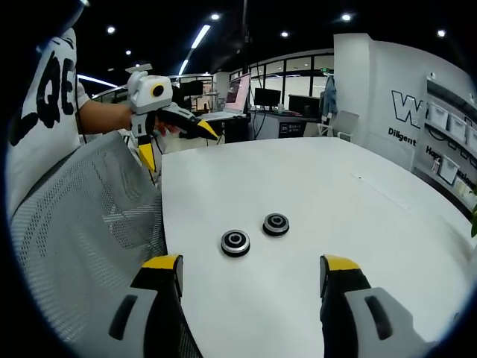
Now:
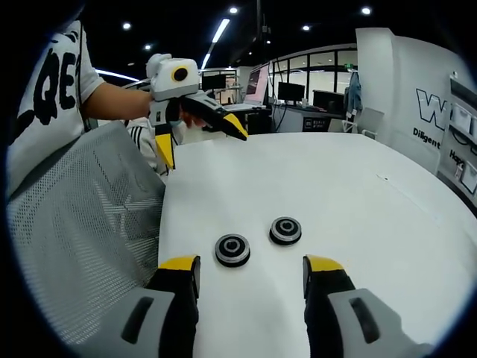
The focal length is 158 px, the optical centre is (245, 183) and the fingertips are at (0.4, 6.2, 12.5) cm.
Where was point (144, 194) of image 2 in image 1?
[141, 200]
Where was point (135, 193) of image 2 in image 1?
[134, 200]
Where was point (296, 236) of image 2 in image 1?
[285, 228]
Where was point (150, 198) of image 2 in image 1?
[146, 204]
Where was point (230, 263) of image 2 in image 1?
[234, 253]
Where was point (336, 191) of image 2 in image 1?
[315, 190]
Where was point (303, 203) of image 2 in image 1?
[288, 202]
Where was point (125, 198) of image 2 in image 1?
[126, 205]
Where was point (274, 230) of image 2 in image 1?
[267, 224]
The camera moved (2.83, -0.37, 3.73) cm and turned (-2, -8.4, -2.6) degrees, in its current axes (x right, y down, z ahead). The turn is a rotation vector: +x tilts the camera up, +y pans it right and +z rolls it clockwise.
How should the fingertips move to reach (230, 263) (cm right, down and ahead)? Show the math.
Same point in image 1: (234, 253)
Lens distortion: small
Without the rotation = (234, 253) rotated by (2, 8.4, 2.6) degrees = (254, 246)
Shift in x = 254 - 230 = 24 px
Pixels from centre = 254 - 245 = 9 px
Depth = (focal length × move right - pixels from centre × move ahead) / shift = (158 × 2.83 - 9 × 3.73) / 24 = (447.14 - 33.57) / 24 = 413.57 / 24 = 17.2 cm
Right of the camera ≈ -1.8 cm
Down from the camera ≈ 9.7 cm
Offset = (right, down, depth) - fingertips = (-1.8, 9.7, 17.2) - (0.4, 6.2, 12.5) = (-2.2, 3.5, 4.7) cm
Would closing now pinch that exact spot? no
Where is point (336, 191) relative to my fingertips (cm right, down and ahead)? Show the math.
Same point in image 1: (315, 190)
Lens distortion: too large to triangulate
Estimated depth ≈ 30.3 cm
Right of the camera ≈ 19.9 cm
Down from the camera ≈ 1.8 cm
Offset = (right, down, depth) - fingertips = (19.9, 1.8, 30.3) - (0.4, 6.2, 12.5) = (19.5, -4.4, 17.8) cm
Would closing now pinch that exact spot? no
